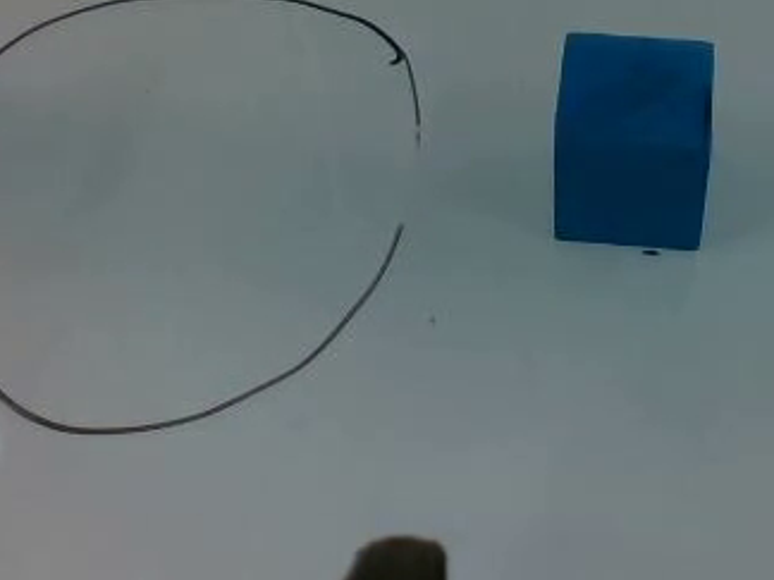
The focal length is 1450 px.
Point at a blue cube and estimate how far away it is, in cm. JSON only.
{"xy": [631, 139], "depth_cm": 44.4}
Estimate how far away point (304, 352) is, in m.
0.459
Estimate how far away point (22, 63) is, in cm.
55.5
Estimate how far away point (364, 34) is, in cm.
55.7
